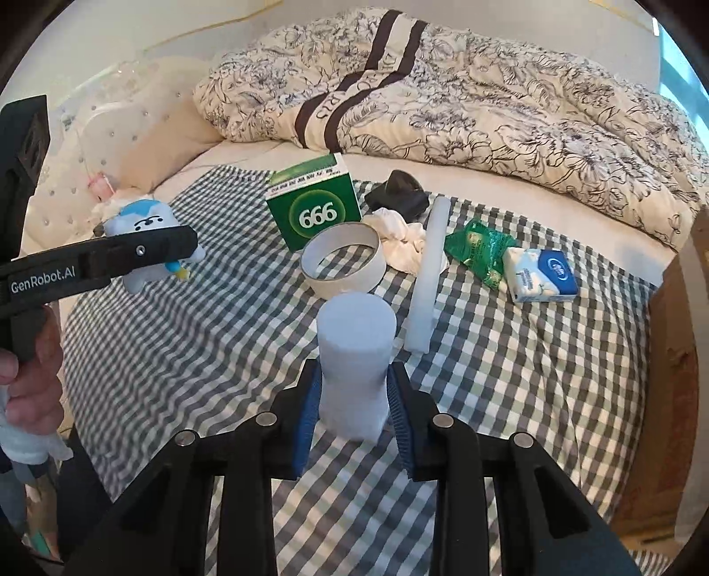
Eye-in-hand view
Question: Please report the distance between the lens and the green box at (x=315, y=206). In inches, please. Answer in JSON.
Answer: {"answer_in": 10.8}

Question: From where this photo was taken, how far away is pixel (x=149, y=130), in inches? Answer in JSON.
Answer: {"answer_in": 30.8}

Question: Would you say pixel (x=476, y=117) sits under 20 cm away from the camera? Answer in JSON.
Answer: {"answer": false}

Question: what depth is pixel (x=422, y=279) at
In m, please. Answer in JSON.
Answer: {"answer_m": 0.233}

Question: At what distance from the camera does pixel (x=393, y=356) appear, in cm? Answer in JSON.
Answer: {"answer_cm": 21.6}

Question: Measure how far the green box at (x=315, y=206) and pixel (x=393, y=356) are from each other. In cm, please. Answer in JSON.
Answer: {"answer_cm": 16.9}

